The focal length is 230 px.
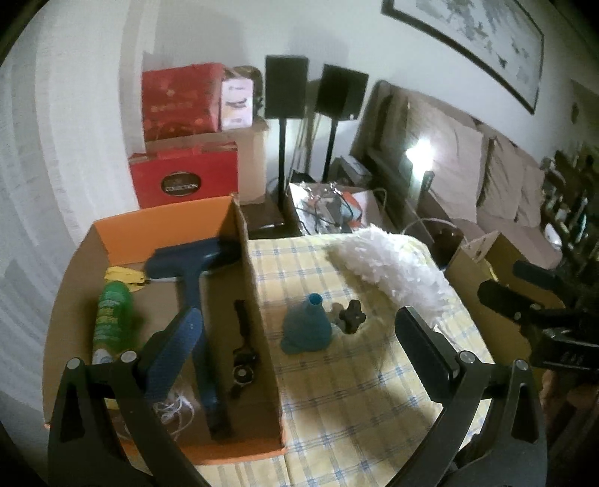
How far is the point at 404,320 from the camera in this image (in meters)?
0.096

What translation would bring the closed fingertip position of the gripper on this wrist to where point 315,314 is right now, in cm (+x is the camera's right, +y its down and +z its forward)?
(1.9, 4.4, 10.9)

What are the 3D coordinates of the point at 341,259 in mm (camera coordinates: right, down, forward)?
(73, 30, 381)

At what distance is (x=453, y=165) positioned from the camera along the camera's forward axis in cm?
85.9

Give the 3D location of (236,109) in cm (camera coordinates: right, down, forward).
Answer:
(-18.2, -39.2, 59.5)

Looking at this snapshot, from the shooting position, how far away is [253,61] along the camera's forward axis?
74.5 cm

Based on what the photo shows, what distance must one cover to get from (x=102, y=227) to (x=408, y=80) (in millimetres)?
1335

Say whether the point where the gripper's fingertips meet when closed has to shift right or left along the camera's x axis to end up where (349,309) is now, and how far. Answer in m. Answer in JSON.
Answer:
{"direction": "right", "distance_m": 0.065}

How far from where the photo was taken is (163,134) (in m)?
0.513

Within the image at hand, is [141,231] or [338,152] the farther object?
[338,152]

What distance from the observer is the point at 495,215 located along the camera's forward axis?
1.068 metres

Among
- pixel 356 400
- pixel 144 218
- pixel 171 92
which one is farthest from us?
pixel 171 92

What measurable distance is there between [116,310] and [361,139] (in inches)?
46.39

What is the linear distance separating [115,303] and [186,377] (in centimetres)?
12.5

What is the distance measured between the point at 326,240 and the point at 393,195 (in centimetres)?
51.1

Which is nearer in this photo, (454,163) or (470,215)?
(454,163)

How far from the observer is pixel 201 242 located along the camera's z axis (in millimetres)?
314

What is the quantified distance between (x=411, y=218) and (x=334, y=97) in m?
0.537

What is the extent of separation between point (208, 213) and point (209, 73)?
443 mm

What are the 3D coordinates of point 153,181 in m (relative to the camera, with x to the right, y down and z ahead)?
(-0.385, -0.161, 0.517)

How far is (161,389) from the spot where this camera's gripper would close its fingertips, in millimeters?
88

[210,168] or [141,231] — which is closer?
[141,231]

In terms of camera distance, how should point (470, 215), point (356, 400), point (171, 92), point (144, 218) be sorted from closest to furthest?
point (356, 400) → point (144, 218) → point (171, 92) → point (470, 215)

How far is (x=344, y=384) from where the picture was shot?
0.228 meters

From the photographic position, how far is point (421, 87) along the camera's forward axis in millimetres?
900

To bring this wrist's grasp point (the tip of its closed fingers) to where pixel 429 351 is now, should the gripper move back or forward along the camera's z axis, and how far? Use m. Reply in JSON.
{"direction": "back", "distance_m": 0.060}

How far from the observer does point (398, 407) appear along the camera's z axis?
203mm
